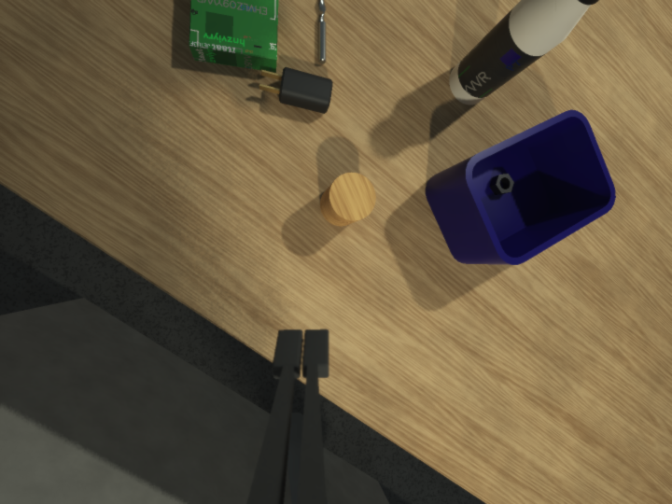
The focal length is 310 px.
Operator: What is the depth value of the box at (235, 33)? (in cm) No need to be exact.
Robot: 26 cm
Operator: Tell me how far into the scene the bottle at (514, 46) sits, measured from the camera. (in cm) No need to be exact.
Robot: 25 cm
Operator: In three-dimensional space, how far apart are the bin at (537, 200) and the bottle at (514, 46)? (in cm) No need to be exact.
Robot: 16 cm
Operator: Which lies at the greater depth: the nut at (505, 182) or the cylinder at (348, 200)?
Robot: The nut
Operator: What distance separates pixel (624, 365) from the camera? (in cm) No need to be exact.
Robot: 37 cm
